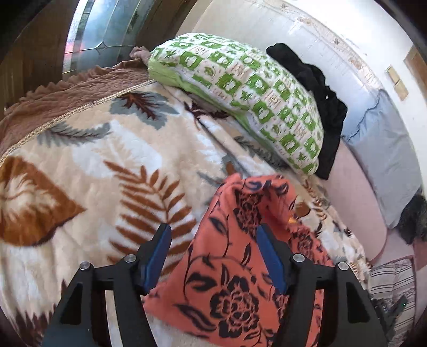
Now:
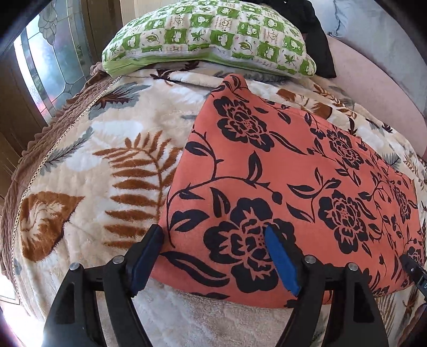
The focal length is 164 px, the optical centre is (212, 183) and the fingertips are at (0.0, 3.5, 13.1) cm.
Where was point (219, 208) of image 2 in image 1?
[223, 280]
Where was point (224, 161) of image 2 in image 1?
[232, 245]
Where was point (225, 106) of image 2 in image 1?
[239, 196]
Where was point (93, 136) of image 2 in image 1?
[109, 137]
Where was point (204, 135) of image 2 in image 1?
[227, 218]
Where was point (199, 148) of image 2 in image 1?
[221, 227]
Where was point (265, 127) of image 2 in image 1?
[260, 219]
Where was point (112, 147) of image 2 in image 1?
[126, 167]
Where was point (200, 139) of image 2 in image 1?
[224, 221]
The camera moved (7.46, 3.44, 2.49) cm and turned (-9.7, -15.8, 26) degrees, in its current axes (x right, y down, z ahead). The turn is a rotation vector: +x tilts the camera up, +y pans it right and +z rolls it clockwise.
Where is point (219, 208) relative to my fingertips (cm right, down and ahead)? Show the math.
In image 1: (223, 280)
Lens distortion: too large to triangulate
Estimated depth ≈ 11.8 cm
Right of the camera = (x − centre x) × depth / focal length = (219 − 212) × 11.8 / 164 = 0.5 cm
Down from the camera = (y − centre y) × depth / focal length = (208 − 183) × 11.8 / 164 = 1.8 cm
Offset = (right, down, depth) − fingertips = (0.5, 1.8, 11.8) − (0.0, 3.5, 13.1) = (0.5, -1.7, -1.3) cm
Between the fingers? no
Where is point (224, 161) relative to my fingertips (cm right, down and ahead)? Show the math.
In image 1: (232, 245)
Lens distortion: small
Corrected for the turn = (232, 245) rotated by (9.7, 15.8, -26) degrees = (298, 194)
Disparity in x = 298 − 224 = 74 px
Pixels from centre = 298 − 212 = 86 px
Depth = (focal length × move right − pixels from centre × move ahead) / disparity = (164 × 7.46 − 86 × 2.49) / 74 = (1223.44 − 214.14) / 74 = 1009.3 / 74 = 13.6 cm
Right of the camera = (x − centre x) × depth / focal length = (224 − 212) × 13.6 / 164 = 1.0 cm
Down from the camera = (y − centre y) × depth / focal length = (161 − 183) × 13.6 / 164 = -1.8 cm
Offset = (right, down, depth) − fingertips = (1.0, -1.8, 13.6) − (0.0, 3.5, 13.1) = (1.0, -5.3, 0.5) cm
Between the fingers? no
